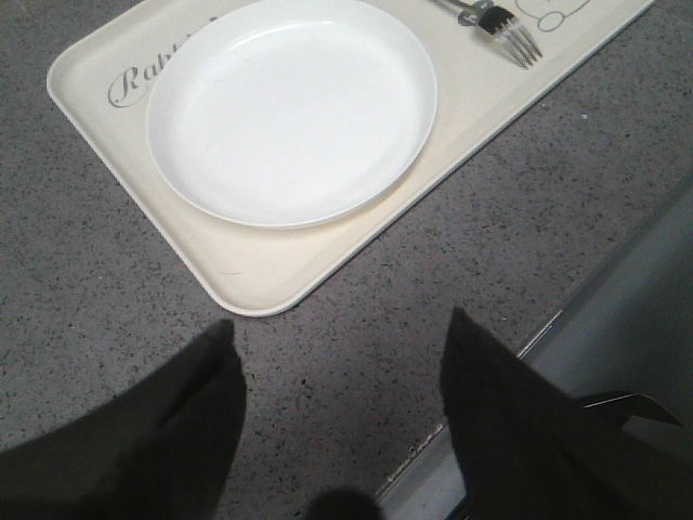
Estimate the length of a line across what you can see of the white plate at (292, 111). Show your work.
Actual size ≈ 18.2 cm
Edges: (147, 113), (434, 113)
Apparent size = 434 − 147 = 287 px
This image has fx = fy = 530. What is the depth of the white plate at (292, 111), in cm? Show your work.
Distance = focal length × actual size / apparent size = 530 × 18.2 / 287 = 33.6 cm
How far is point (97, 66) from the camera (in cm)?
39.1
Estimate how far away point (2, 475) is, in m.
0.063
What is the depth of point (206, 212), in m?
0.307
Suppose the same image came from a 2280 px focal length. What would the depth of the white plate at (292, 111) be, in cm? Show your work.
Distance = focal length × actual size / apparent size = 2280 × 18.2 / 287 = 144.6 cm
